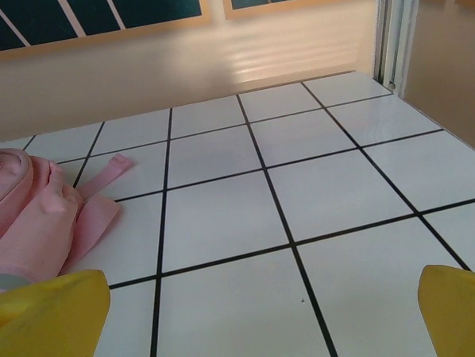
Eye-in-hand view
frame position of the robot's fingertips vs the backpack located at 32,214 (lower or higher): lower
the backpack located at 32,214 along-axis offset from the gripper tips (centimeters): 11
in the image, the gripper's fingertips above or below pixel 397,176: below
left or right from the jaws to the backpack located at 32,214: left
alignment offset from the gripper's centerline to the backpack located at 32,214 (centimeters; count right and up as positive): [-16, -5]
